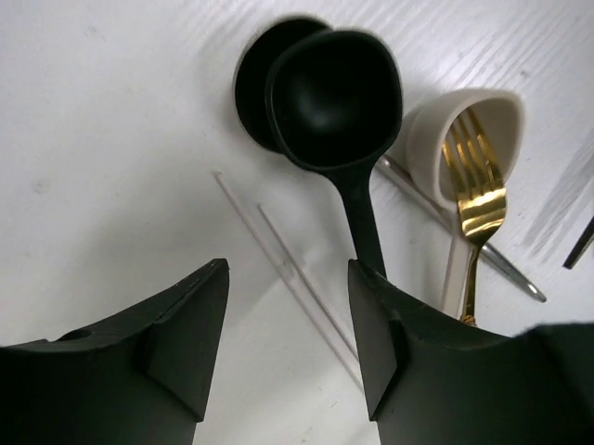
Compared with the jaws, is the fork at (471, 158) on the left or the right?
Right.
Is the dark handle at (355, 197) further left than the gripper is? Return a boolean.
False
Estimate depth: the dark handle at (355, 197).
13.8 cm.
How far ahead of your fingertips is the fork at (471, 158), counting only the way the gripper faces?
3.1 cm.
